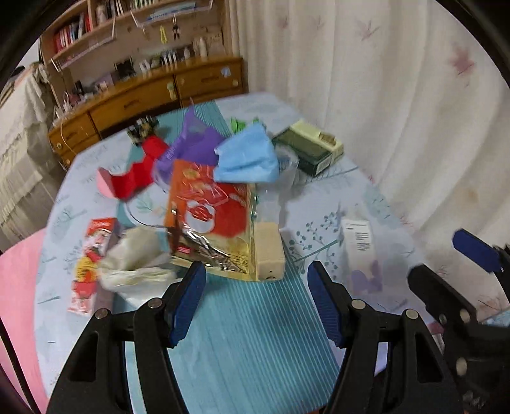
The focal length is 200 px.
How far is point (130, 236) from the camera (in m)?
0.146
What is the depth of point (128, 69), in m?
0.825
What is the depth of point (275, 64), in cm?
52.4
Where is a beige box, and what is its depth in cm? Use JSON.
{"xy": [269, 252], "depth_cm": 17.2}
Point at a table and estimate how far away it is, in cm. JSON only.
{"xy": [322, 204], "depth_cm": 25.8}
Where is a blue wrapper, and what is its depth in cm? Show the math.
Location: (249, 159)
Edge pixels: (247, 126), (247, 183)
Span in the image = 183 - 126 = 57 px
Actual span: about 6.5 cm
Distance = focal length * actual span / span in the image = 200 * 6.5 / 57 = 22.8 cm
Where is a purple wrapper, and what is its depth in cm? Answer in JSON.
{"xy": [194, 143], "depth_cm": 25.0}
